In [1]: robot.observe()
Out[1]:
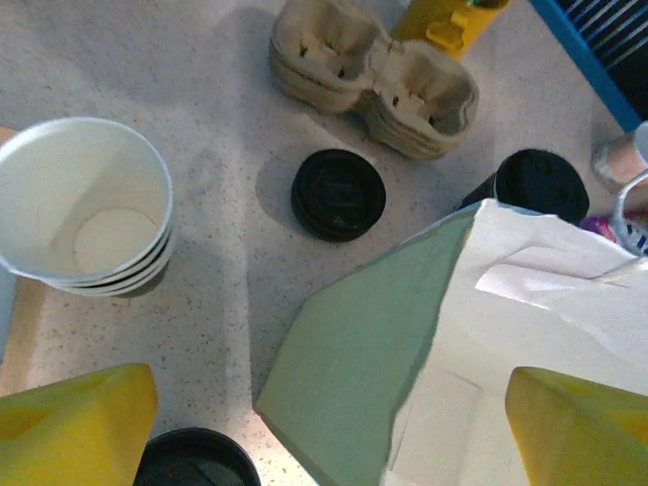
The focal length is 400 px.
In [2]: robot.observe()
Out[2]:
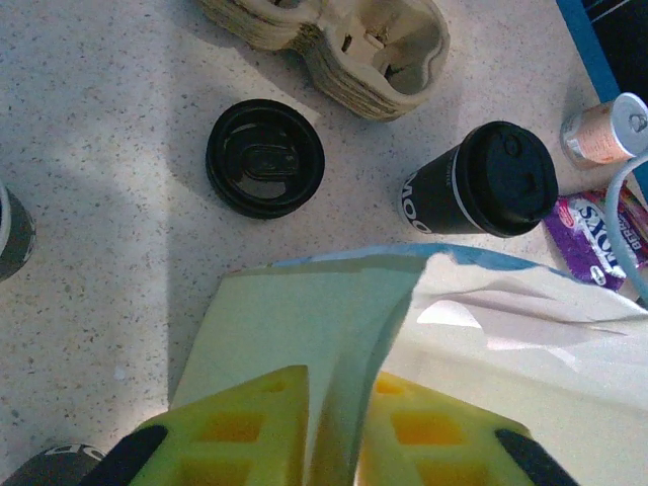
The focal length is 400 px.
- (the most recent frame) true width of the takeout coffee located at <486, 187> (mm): 82
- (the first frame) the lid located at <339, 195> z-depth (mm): 390
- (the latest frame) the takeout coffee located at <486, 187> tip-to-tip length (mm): 116
